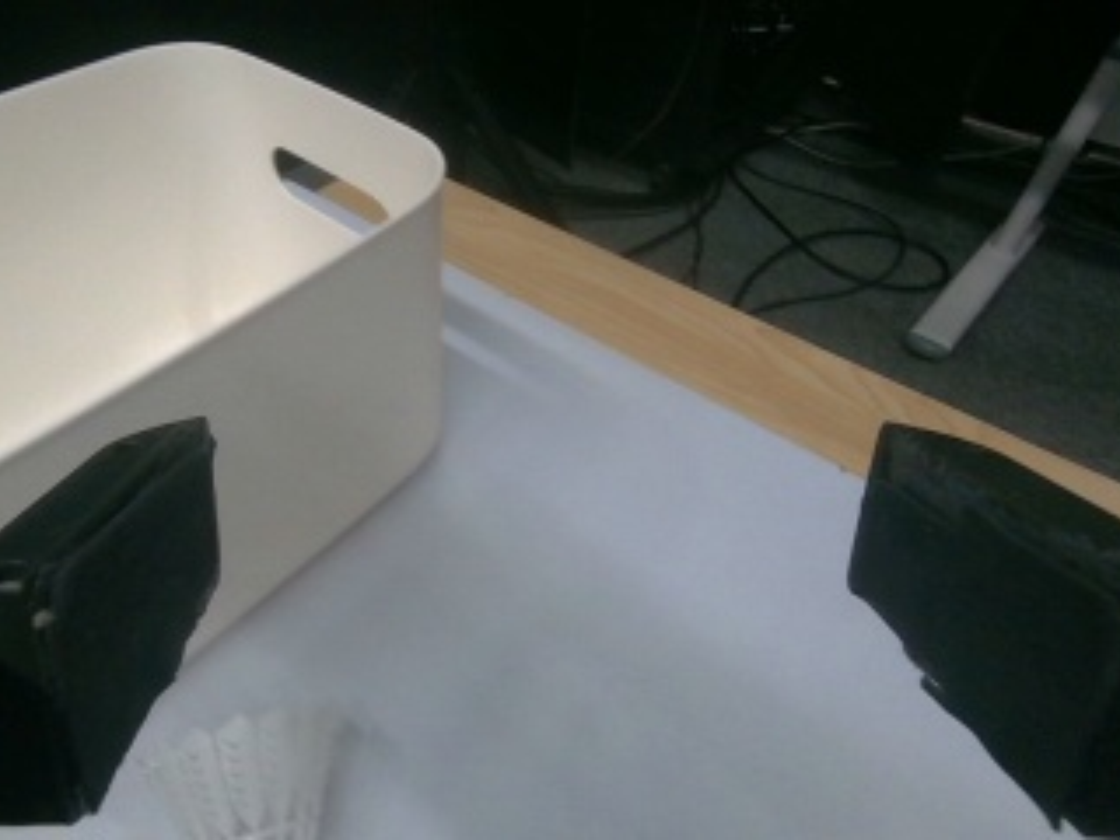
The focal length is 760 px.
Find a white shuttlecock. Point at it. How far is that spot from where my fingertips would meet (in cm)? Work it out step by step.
Where the fingertips would meet: pixel (517, 462), depth ~ 11.2 cm
White shuttlecock: pixel (239, 778), depth ~ 22.0 cm
Ahead = object depth - fingertip depth = 22.0 - 11.2 = 10.8 cm
Right of the fingertips ~ -7.2 cm
Down from the fingertips ~ 9.8 cm
Straight-line distance = sqrt(ahead**2 + right**2 + down**2) = sqrt(10.8**2 + (-7.2)**2 + 9.8**2) = 16.3 cm
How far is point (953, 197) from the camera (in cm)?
162.1
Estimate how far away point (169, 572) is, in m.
0.078
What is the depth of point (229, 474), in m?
0.243
